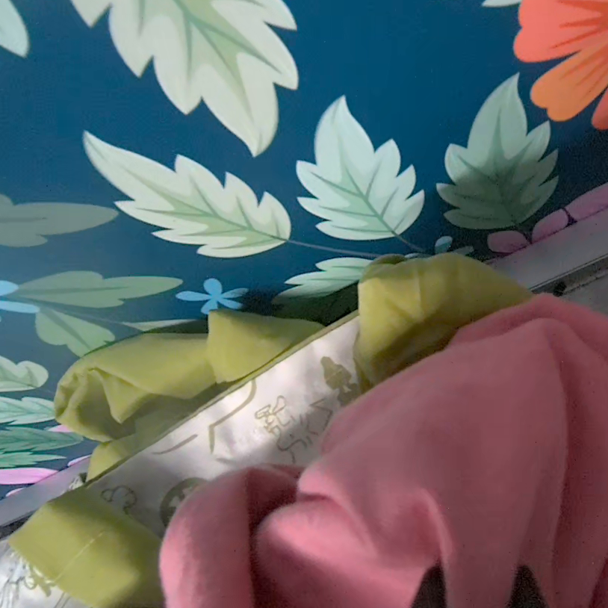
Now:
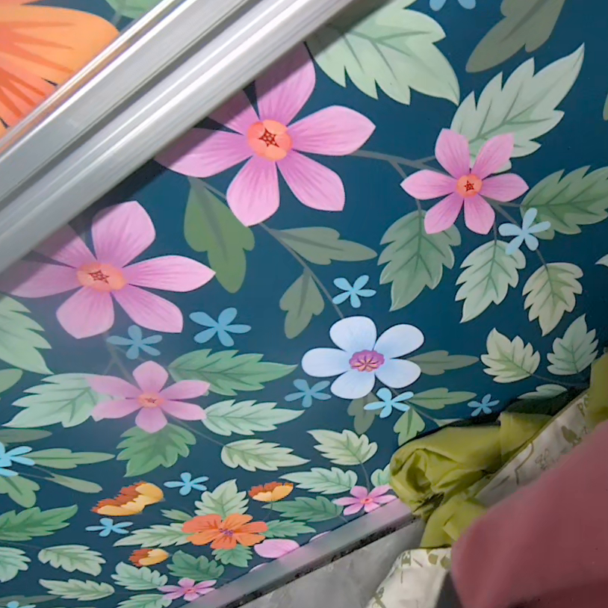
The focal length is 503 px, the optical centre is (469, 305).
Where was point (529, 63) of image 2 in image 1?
out of view
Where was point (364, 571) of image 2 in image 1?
hidden
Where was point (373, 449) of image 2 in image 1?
[37, 369]
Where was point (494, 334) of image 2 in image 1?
[103, 152]
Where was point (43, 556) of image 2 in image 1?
out of view
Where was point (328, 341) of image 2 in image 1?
out of view
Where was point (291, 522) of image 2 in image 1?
[3, 453]
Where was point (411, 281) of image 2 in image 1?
out of view
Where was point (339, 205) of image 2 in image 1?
out of view
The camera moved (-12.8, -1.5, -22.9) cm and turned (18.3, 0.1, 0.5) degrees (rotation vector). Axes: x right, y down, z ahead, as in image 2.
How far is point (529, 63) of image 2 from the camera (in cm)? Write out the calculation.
In image 1: out of view, so can't triangulate
Estimated depth: about 23.8 cm
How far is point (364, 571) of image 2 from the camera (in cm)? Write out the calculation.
In image 1: hidden, so can't triangulate
Estimated depth: about 48.7 cm
